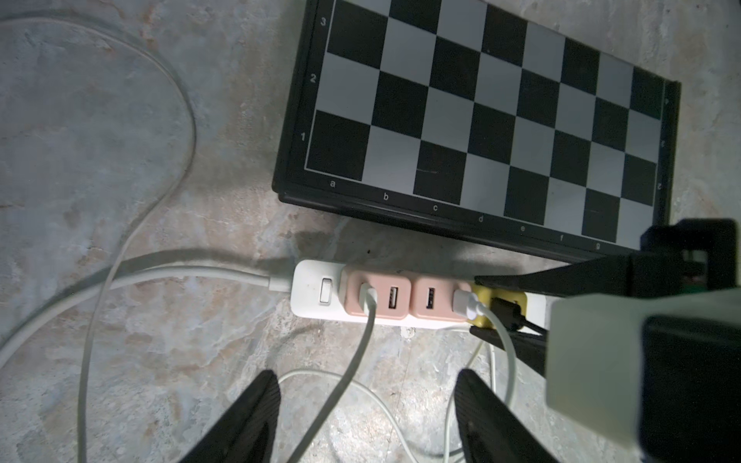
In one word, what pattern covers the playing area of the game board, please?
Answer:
Checkered
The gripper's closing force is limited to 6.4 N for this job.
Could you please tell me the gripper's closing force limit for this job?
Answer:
The gripper's closing force is limited to 6.4 N.
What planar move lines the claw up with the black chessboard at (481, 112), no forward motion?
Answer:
Right: 94 mm, up: 76 mm.
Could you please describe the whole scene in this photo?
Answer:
A white power strip with pink and yellow plugs or adapters lies on a mottled, stone-like surface, with several pale cables running around it. A black and grey chessboard sits above it, with no pieces on the visible part. Dark gripper parts reach in from the right and bottom edges.
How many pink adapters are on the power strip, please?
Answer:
Two pink adapters
